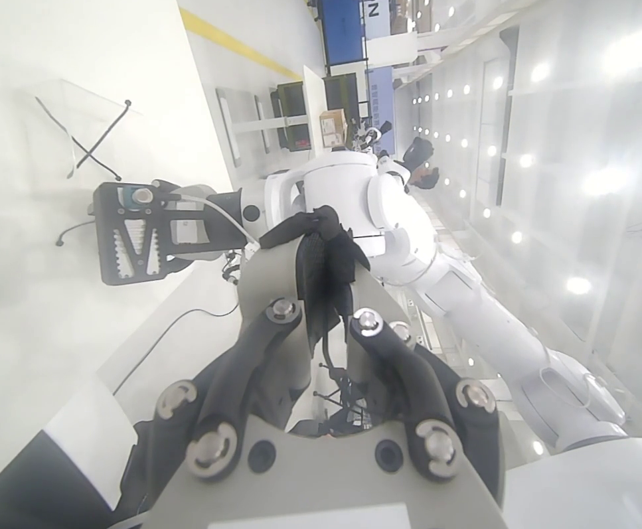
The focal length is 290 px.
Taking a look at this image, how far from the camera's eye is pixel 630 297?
3621 millimetres

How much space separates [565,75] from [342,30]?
3.60m

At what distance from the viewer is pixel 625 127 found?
3.40 metres

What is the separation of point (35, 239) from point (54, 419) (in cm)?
49.2

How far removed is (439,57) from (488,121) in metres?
1.66

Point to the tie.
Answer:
(78, 227)

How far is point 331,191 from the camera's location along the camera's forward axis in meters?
0.26

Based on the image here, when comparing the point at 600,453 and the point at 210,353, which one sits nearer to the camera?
the point at 600,453

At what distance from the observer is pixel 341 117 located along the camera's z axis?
6.798ft

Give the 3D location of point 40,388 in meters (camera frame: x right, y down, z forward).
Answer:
(-0.230, 0.100, 0.262)

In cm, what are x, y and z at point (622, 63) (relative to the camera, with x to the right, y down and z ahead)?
(374.0, -249.8, 333.8)

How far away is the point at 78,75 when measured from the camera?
0.30 metres

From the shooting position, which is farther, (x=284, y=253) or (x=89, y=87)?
(x=89, y=87)

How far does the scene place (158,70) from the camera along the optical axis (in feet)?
1.35

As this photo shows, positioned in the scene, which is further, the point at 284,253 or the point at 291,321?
the point at 284,253

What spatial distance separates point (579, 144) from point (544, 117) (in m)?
0.76

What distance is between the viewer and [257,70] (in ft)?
8.30

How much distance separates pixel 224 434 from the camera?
0.214 ft
